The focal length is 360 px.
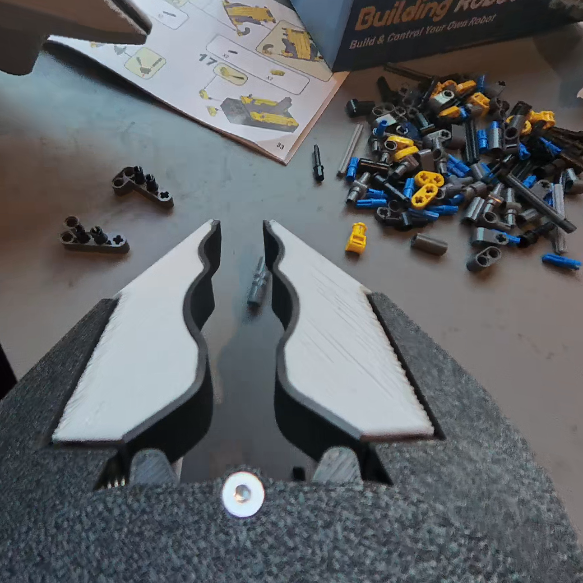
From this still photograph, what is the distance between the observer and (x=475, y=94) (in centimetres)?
23.8

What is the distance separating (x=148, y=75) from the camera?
0.202m

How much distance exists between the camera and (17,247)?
0.523 ft

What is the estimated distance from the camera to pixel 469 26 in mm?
243

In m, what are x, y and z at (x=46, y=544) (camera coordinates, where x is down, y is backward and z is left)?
(0.032, -0.045, 0.032)

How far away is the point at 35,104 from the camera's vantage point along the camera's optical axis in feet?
0.618

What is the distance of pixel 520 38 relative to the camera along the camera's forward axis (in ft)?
0.911

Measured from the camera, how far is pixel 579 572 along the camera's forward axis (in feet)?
0.185

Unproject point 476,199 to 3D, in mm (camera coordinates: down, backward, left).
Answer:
(-51, -208, -97)

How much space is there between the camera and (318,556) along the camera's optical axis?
49 mm

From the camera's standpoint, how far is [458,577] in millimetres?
50

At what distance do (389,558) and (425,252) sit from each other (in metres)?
0.168

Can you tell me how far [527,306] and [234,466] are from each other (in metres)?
0.159

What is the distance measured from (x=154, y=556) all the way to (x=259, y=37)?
280 mm

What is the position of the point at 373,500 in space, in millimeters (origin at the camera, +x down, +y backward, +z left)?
(29, -56, -11)
